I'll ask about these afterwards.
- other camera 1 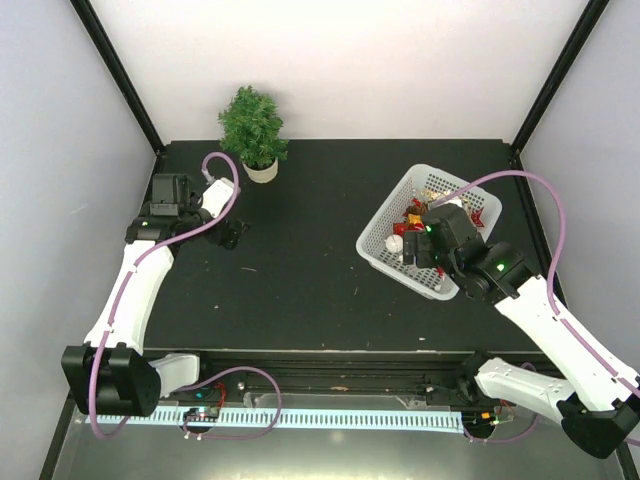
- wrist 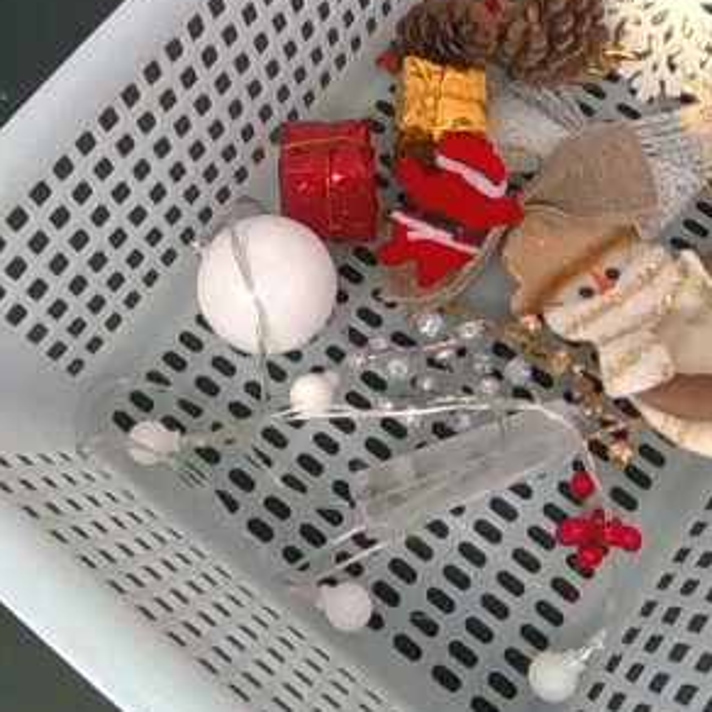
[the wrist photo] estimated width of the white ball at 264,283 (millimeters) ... 48
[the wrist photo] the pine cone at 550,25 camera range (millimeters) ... 358
